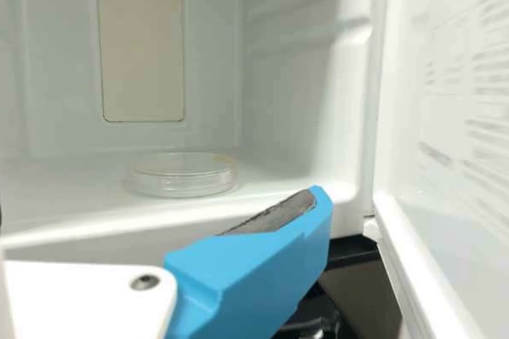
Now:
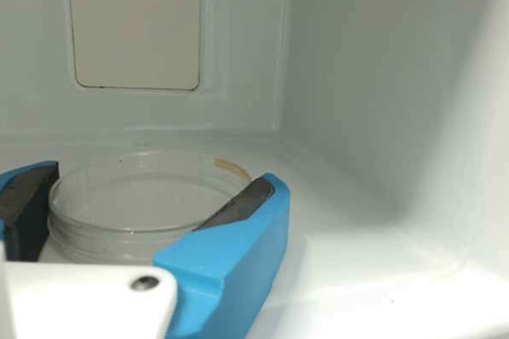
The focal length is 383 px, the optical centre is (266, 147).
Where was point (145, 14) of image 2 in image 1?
[148, 97]
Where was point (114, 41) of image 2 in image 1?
[128, 114]
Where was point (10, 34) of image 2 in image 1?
[61, 112]
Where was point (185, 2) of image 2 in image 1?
[173, 89]
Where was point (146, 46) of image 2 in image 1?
[149, 117]
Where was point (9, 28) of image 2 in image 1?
[61, 109]
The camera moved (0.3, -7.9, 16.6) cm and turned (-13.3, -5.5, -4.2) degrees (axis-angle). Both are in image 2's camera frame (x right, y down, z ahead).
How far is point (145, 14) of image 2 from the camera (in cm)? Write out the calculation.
Match in image 1: (148, 97)
Lens distortion: small
Corrected for the turn = (148, 97) rotated by (13.3, 5.5, 4.2) degrees = (189, -3)
Disparity in x = 189 − 145 = 44 px
Pixels from centre = 189 − 266 = -77 px
Depth = (focal length × move right − pixels from centre × move ahead) / disparity = (383 × 0.3 − (-77) × 16.6) / 44 = (114.9 − (-1278.2)) / 44 = 1393.1 / 44 = 31.7 cm
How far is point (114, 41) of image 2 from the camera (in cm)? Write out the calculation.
Match in image 1: (128, 114)
Lens distortion: small
Corrected for the turn = (128, 114) rotated by (13.3, 5.5, 4.2) degrees = (169, 14)
Disparity in x = 169 − 114 = 55 px
Pixels from centre = 169 − 266 = -97 px
Depth = (focal length × move right − pixels from centre × move ahead) / disparity = (383 × 0.3 − (-97) × 16.6) / 55 = (114.9 − (-1610.2)) / 55 = 1725.1 / 55 = 31.4 cm
